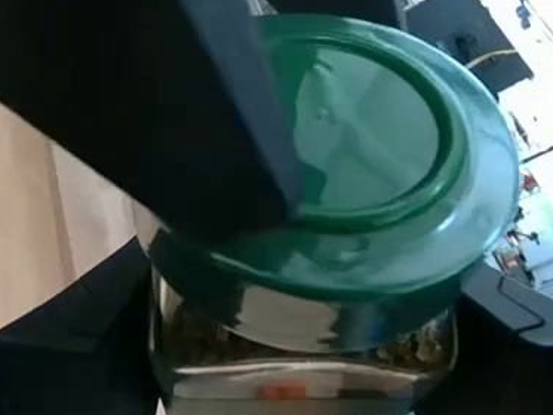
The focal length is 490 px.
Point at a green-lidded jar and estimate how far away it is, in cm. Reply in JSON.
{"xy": [328, 283], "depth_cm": 5.0}
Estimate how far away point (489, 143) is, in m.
0.062
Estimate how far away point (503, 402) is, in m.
0.062
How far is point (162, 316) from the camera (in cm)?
6.9
